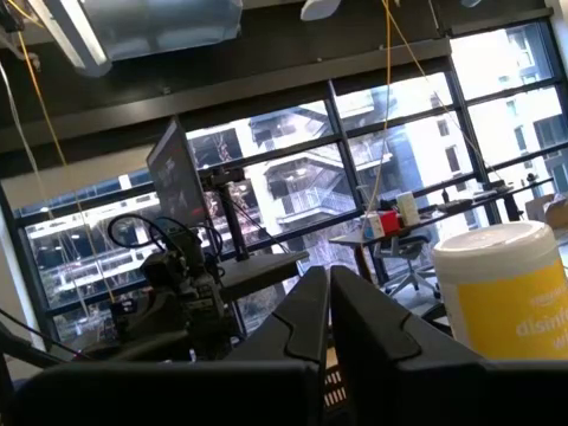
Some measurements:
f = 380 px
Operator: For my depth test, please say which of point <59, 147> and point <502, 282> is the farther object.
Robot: point <59, 147>
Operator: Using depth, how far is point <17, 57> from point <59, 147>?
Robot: 0.78 meters
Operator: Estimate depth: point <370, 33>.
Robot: 3.94 meters
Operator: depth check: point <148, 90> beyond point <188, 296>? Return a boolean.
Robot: true
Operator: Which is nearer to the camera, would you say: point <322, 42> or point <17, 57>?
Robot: point <17, 57>
